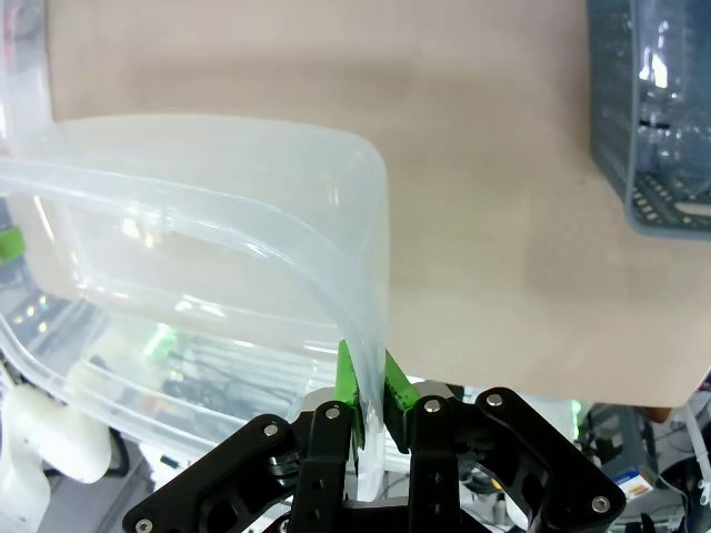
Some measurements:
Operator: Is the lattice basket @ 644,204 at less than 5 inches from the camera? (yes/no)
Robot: no
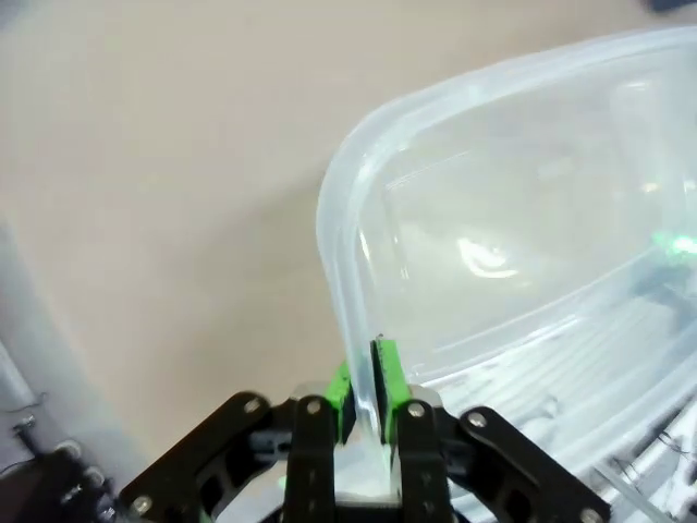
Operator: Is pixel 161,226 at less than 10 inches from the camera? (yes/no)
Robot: no
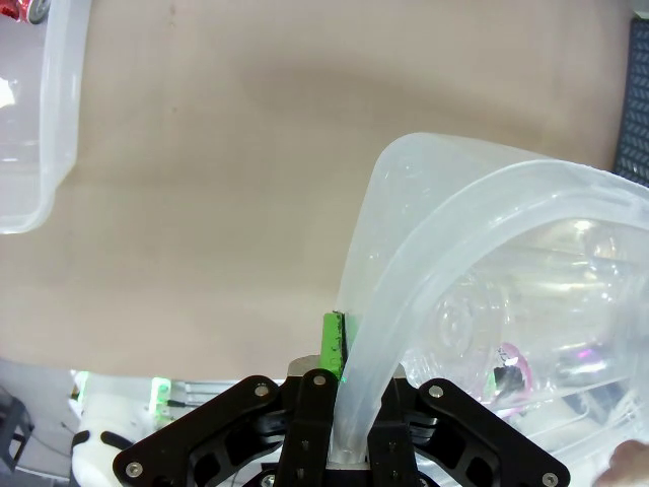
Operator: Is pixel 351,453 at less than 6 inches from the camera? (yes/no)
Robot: yes
